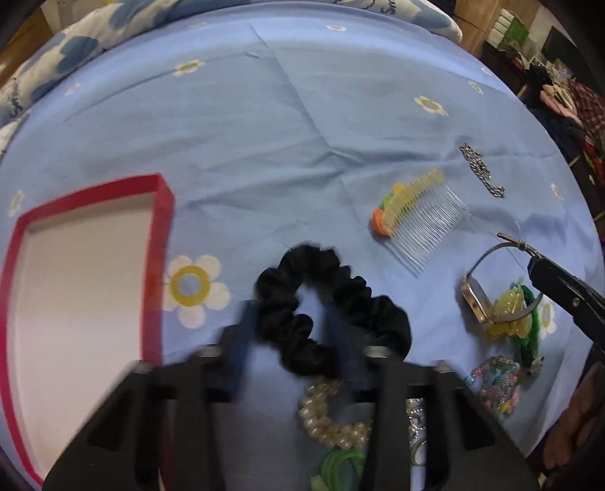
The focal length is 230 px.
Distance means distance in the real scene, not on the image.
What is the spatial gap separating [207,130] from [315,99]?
4.34 inches

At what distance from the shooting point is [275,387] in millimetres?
108

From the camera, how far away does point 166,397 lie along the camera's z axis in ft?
0.20

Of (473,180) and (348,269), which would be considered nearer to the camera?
(348,269)

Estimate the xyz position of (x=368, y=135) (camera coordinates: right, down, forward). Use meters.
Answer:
(0.068, -0.101, 0.183)

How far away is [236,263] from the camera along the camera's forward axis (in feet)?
0.44

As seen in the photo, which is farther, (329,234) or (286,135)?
(286,135)

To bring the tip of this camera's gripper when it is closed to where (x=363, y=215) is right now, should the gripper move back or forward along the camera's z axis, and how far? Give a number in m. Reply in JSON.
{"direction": "forward", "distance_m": 0.022}

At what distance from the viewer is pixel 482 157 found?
0.660 ft

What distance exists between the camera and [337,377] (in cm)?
10.5

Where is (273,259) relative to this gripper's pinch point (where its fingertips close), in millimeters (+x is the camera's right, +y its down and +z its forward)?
(-10, -29, 7)

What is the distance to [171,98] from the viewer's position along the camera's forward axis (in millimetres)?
197

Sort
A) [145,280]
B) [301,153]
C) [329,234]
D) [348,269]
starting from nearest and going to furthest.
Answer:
1. [145,280]
2. [348,269]
3. [329,234]
4. [301,153]

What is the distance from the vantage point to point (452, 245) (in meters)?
0.15

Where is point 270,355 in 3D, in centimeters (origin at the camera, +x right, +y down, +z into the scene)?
(-1.1, 5.7, 11.5)

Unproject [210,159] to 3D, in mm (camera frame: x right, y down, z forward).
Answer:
(-63, -69, 164)

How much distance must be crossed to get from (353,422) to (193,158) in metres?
0.21

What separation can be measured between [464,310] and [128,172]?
288 millimetres

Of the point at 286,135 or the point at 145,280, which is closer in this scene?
the point at 145,280

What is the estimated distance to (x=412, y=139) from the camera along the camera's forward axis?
0.19 metres

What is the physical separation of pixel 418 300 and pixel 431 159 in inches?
5.47

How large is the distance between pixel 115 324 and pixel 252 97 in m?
0.23

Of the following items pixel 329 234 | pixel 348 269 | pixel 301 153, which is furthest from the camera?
pixel 301 153

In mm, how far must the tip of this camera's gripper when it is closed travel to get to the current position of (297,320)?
19

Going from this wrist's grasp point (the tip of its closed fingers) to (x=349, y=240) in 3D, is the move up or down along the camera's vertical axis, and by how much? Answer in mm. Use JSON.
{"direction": "up", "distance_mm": 40}

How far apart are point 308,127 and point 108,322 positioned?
21.4cm

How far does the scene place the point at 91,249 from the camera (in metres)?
0.13
